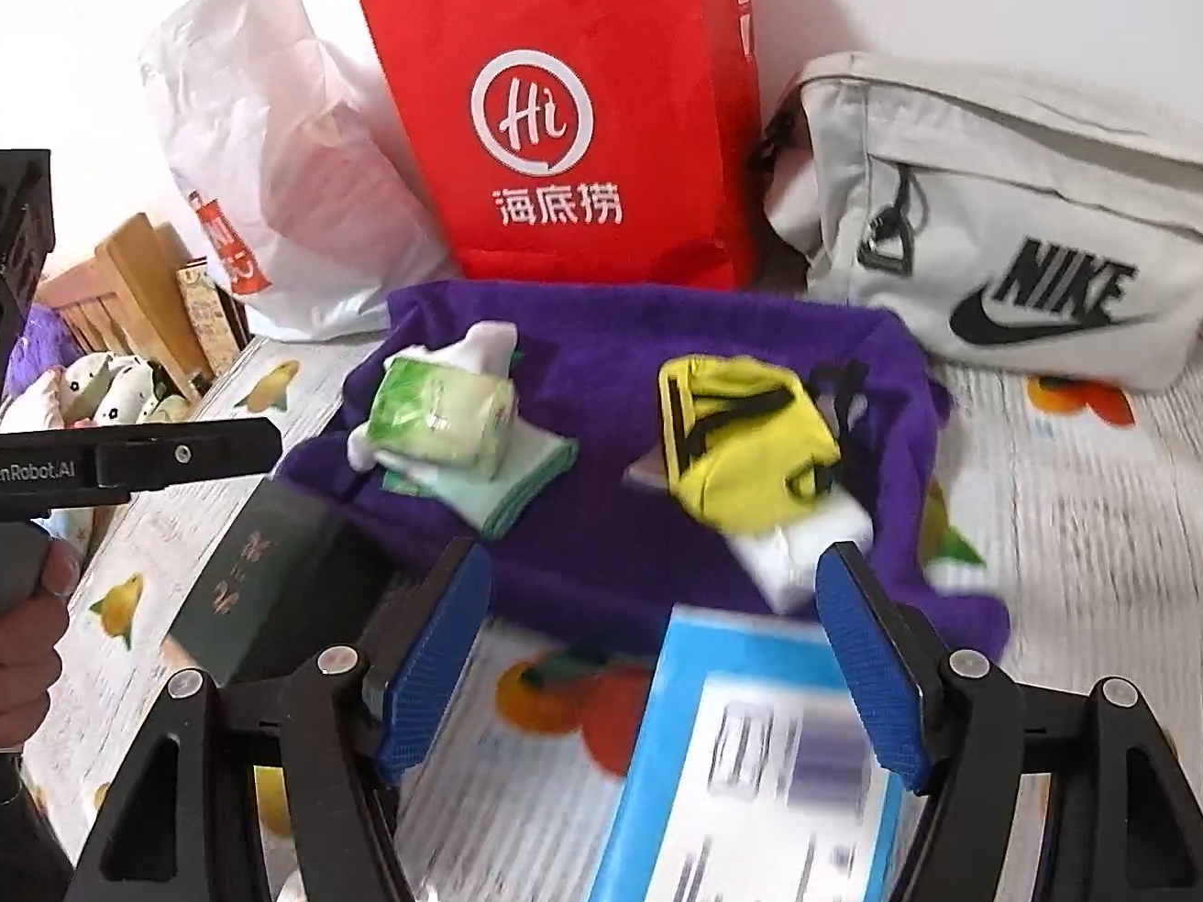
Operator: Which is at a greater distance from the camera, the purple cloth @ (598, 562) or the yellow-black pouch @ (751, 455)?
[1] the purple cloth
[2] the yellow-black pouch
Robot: 1
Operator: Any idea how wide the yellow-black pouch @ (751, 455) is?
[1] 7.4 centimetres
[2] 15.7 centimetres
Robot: 1
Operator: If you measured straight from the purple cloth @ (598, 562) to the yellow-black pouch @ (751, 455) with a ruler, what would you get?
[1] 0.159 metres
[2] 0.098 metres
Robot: 2
